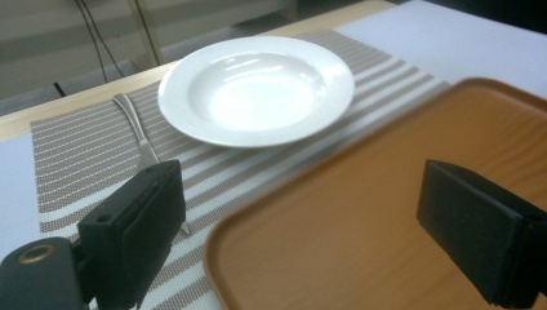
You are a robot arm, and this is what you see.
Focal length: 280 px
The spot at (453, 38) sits 440 millimeters from the camera.
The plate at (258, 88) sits 346 millimeters from the camera.
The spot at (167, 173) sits 83 millimeters from the camera.
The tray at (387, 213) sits 224 millimeters from the camera.
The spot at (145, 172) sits 83 millimeters from the camera.
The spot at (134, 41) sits 1237 millimeters from the camera.
